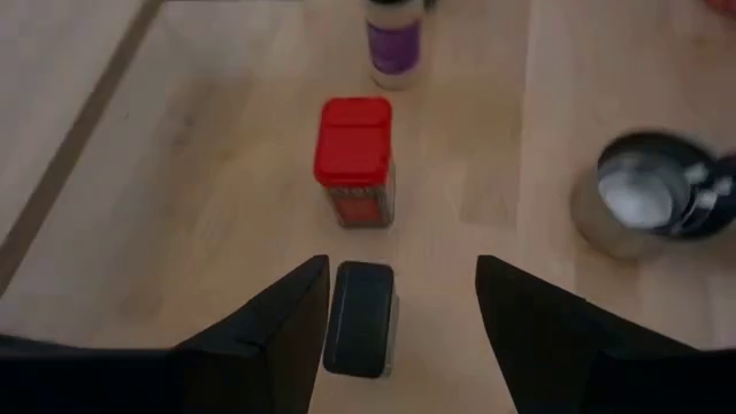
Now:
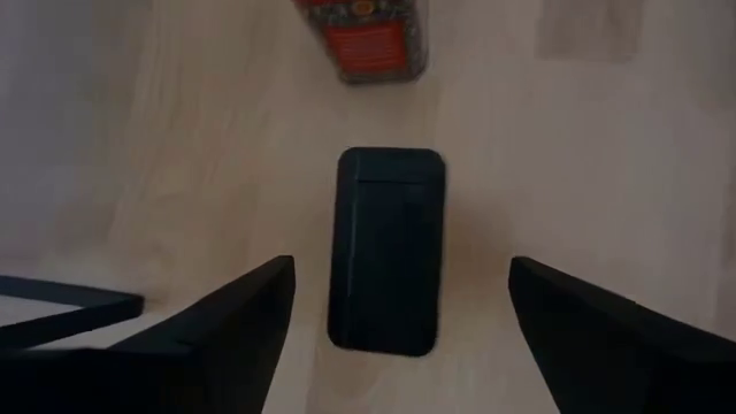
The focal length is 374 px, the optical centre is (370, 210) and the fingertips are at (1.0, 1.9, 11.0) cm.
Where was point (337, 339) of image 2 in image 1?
[328, 365]
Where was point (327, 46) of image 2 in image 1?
[334, 206]
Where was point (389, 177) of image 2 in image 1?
[365, 276]
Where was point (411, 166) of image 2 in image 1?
[376, 272]
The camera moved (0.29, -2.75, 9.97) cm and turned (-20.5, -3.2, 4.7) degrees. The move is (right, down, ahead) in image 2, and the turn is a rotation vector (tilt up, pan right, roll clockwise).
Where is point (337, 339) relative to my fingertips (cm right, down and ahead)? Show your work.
Same point in image 1: (328, 365)
Lens distortion: small
Corrected for the turn = (328, 365) rotated by (20.5, 3.2, -4.7) degrees = (358, 225)
Parallax in y = 225 − 339 = -114 px
Pixels from centre = 225 − 210 = 15 px
Depth = (focal length × move down − pixels from centre × move ahead) / parallax = (374 × (-2.75) − 15 × 9.97) / (-114) = (-1028.5 − 149.55) / (-114) = -1178.05 / (-114) = 10.3 cm
Right of the camera = (x − centre x) × depth / focal length = (337 − 370) × 10.3 / 374 = -0.9 cm
Down from the camera = (y − centre y) × depth / focal length = (339 − 210) × 10.3 / 374 = 3.6 cm
From the fingertips = (right, down, depth) − fingertips = (-0.9, 3.6, 10.3) − (1.0, 1.9, 11.0) = (-1.9, 1.7, -0.7) cm
Between the fingers? maybe
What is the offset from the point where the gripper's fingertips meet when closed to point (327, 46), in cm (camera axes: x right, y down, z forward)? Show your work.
Same point in image 1: (334, 206)
Lens distortion: small, but there's too little parallax to triangulate reliably
Depth ≈ 15.8 cm
Right of the camera = (x − centre x) × depth / focal length = (327 − 370) × 15.8 / 374 = -1.8 cm
Down from the camera = (y − centre y) × depth / focal length = (46 − 210) × 15.8 / 374 = -6.9 cm
From the fingertips = (right, down, depth) − fingertips = (-1.8, -6.9, 15.8) − (1.0, 1.9, 11.0) = (-2.8, -8.8, 4.8) cm
Between the fingers? no
